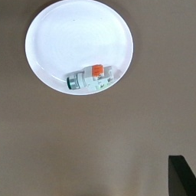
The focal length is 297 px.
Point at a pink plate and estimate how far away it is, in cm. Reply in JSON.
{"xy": [76, 34], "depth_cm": 51.2}
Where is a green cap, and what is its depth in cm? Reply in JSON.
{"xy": [87, 77], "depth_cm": 52.0}
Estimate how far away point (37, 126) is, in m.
0.606
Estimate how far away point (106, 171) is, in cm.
66.8
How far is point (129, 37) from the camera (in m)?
0.507
